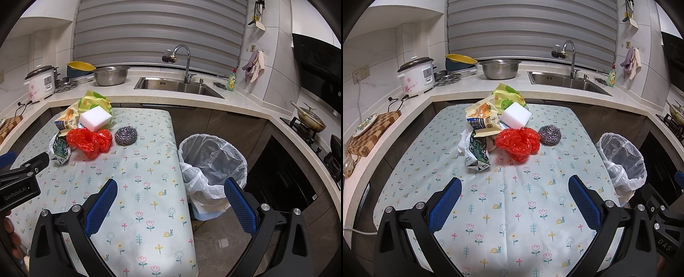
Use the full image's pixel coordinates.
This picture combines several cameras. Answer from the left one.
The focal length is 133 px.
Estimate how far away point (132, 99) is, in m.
0.615
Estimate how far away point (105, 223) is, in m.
0.206
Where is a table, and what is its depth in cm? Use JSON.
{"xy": [149, 170], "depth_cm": 33.5}
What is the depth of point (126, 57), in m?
0.954
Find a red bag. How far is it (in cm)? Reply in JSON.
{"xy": [89, 140], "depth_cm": 30.9}
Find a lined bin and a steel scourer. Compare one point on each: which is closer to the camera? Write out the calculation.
Lined bin: at (213, 157), depth ≈ 53.5 cm
Steel scourer: at (126, 135), depth ≈ 39.5 cm
Depths: 39.5 < 53.5
Closer to the camera: steel scourer
